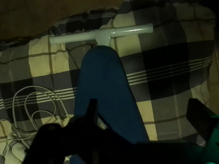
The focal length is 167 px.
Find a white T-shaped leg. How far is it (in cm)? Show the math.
Location: (102, 35)
Edges: (50, 44), (152, 32)
Span in pixels = sqrt((152 - 50)^2 + (44 - 32)^2) = 103 px
Real span ≈ 34.5 cm
Distance = focal length * real span / span in pixels = 167 * 34.5 / 103 = 55.9 cm
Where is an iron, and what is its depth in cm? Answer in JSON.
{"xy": [102, 123], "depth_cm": 55.9}
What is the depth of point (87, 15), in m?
0.640
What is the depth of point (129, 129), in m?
0.566
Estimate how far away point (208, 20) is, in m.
0.582
